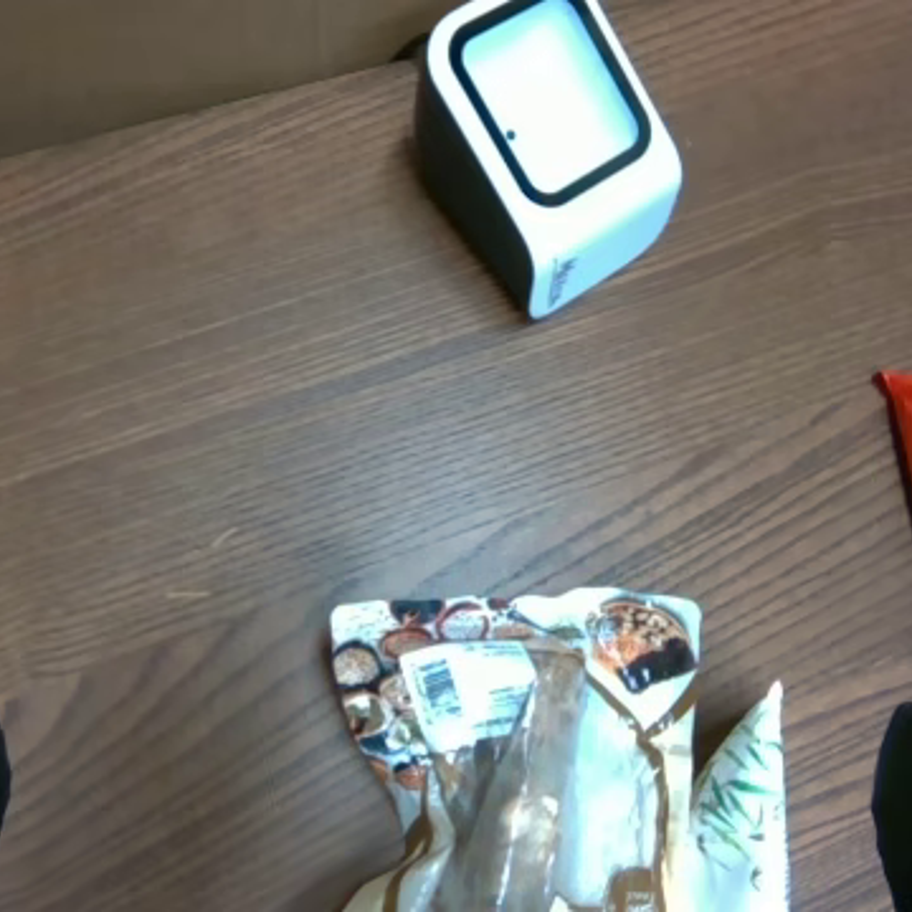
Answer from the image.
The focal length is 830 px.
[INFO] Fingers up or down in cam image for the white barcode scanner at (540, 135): Up
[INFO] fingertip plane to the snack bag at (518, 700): 0.17 m
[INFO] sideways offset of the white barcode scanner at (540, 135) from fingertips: Right 0.05 m
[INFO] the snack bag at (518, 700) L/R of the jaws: Right
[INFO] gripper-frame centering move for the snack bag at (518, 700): Right 0.03 m, down 0.15 m
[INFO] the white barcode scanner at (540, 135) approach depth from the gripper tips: 0.30 m
